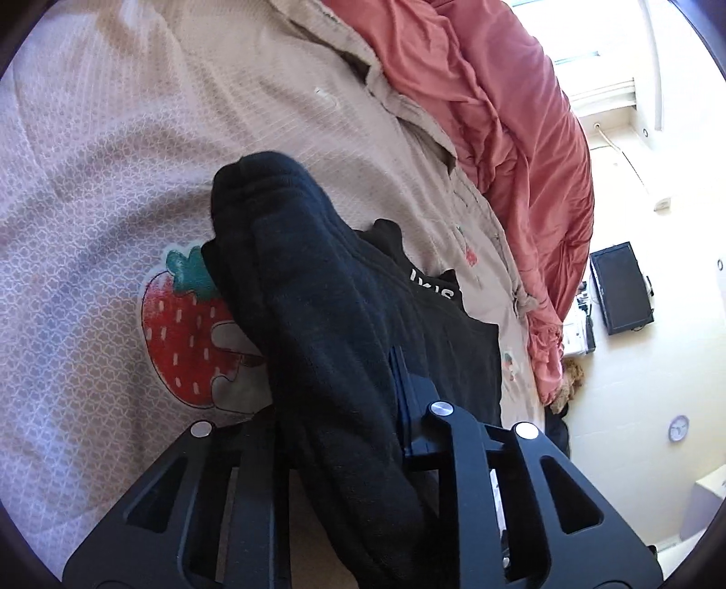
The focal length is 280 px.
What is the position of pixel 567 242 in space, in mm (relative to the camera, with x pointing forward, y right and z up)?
(870, 807, 184)

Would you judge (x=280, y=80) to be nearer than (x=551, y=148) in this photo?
Yes

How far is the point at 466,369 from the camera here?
0.263 metres

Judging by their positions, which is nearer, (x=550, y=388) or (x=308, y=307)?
(x=308, y=307)

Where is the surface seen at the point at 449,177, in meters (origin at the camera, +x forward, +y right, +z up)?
(0.441, 0.152, 0.194)

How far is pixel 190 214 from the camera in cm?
10.7

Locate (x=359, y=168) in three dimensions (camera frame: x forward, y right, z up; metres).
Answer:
(0.202, -0.002, 0.094)

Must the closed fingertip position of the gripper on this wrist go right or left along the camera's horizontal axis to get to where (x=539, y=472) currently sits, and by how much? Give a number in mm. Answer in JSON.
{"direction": "right", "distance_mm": 45}

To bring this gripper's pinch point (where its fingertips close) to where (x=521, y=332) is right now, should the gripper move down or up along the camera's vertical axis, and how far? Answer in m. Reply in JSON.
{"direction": "down", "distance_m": 0.107}

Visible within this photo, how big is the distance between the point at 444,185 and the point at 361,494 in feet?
1.508

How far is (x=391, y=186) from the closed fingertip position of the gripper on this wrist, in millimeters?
163

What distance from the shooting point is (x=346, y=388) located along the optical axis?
0.223 feet

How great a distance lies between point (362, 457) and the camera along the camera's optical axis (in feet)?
0.200

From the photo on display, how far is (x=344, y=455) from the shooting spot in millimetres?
61

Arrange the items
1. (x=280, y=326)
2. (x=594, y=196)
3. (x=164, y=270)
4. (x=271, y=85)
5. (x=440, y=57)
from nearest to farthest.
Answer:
(x=280, y=326) → (x=164, y=270) → (x=271, y=85) → (x=440, y=57) → (x=594, y=196)

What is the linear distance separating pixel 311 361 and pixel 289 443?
2.5cm

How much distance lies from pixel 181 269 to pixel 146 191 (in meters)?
0.038

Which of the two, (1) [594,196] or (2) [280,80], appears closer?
(2) [280,80]

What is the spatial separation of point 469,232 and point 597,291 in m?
2.354

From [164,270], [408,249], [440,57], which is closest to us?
[164,270]

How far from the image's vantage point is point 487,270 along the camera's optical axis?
52.7 centimetres

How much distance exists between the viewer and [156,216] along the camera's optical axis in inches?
3.61

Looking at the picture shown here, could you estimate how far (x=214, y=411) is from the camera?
0.320 feet

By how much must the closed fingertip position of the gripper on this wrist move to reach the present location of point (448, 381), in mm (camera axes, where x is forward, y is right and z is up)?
(90, 74, -43)

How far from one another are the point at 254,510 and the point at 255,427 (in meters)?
0.031

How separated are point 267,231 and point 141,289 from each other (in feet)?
0.203

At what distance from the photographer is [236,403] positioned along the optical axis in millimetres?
107
